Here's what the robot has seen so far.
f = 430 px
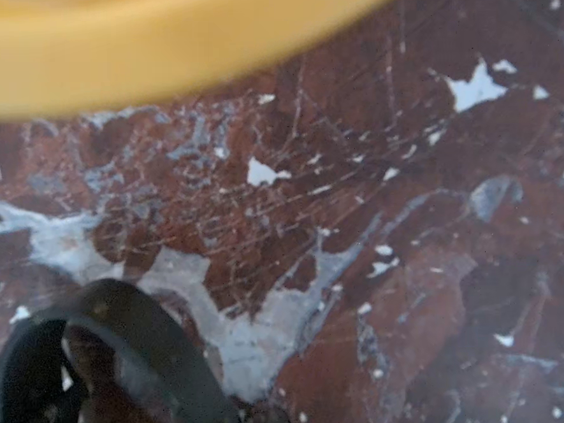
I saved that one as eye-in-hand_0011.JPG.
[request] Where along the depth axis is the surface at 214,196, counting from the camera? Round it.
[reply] 0.09 meters.
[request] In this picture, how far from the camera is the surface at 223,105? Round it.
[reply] 0.09 meters.
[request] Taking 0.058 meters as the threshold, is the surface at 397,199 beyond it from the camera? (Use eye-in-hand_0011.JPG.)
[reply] Yes.
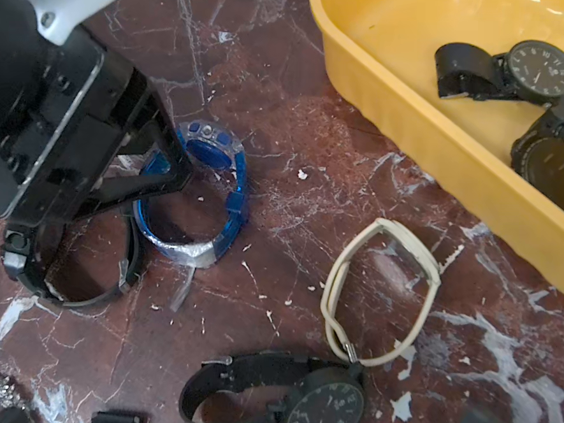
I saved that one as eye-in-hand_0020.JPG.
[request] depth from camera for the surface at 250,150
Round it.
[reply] 0.28 meters.
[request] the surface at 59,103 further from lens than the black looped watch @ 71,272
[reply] No.
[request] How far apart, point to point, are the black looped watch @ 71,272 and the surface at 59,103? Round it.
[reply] 0.14 meters.
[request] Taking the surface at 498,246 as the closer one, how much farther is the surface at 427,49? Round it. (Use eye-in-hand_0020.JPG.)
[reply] 0.04 meters.
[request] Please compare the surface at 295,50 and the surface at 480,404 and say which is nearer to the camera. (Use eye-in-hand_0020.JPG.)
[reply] The surface at 480,404.
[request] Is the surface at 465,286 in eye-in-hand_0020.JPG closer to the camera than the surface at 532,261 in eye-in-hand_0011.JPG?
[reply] No.
